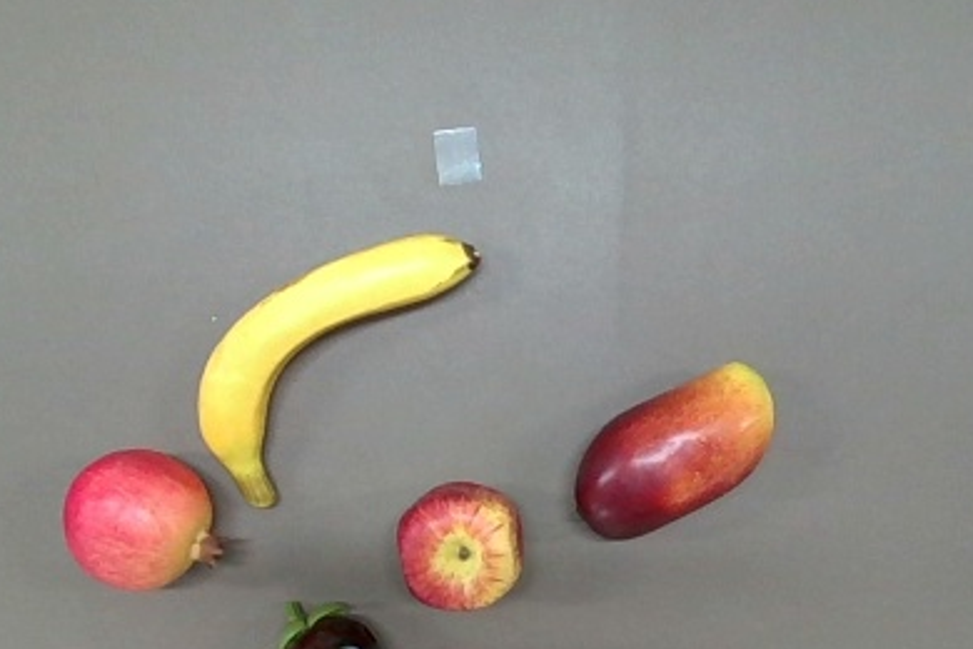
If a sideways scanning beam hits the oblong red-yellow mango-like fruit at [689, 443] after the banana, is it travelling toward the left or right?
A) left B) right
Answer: B
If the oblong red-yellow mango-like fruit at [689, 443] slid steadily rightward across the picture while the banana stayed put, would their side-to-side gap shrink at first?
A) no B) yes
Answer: A
